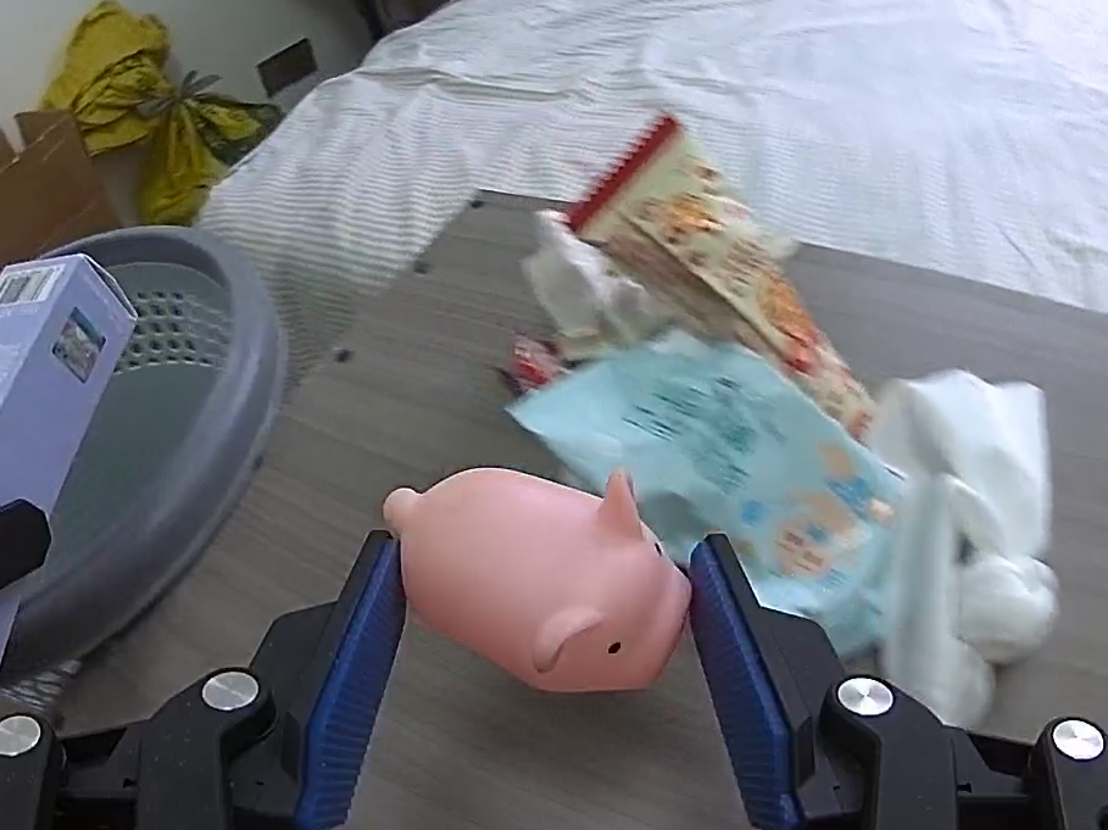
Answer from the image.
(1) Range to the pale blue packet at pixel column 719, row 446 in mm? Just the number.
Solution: 176
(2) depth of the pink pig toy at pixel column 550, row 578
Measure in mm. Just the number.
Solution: 105
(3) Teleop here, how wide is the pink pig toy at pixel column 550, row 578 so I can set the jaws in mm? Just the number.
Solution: 44
